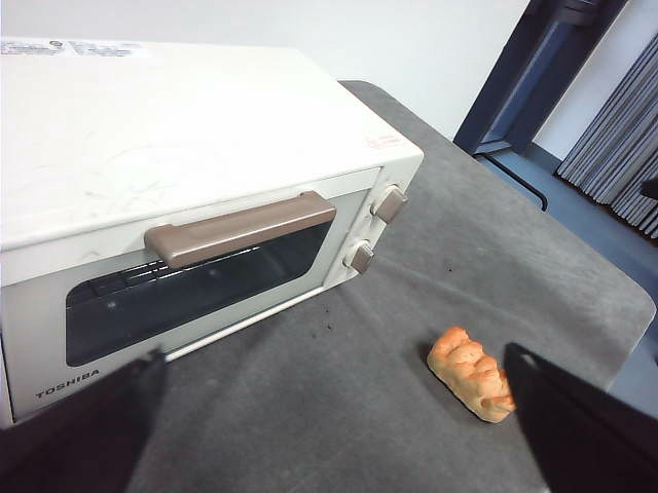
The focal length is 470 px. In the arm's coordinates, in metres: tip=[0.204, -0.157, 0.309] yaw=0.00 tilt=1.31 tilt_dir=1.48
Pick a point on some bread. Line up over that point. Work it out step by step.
Bread: at (470, 373)
Spot straight below the gripper: below the image
Offset right in the image ≈ 0.221 m
Offset up in the image ≈ 0.235 m
Image right, in the arm's axes = (cos(yaw), sin(yaw)) = (cos(0.00), sin(0.00)) = (1.000, 0.000)
Image up, in the arm's axes = (-sin(yaw), cos(yaw)) = (0.000, 1.000)
Move = offset right × image right + offset up × image up = 0.221 × (1.000, 0.000) + 0.235 × (0.000, 1.000) = (0.221, 0.235) m
Target = tip + move = (0.204, -0.157) + (0.221, 0.235) = (0.425, 0.078) m
Length of the move = √(0.221² + 0.235²) = 0.323 m
Lined up already (within 0.02 m)? 0.323 ≥ 0.02, so no
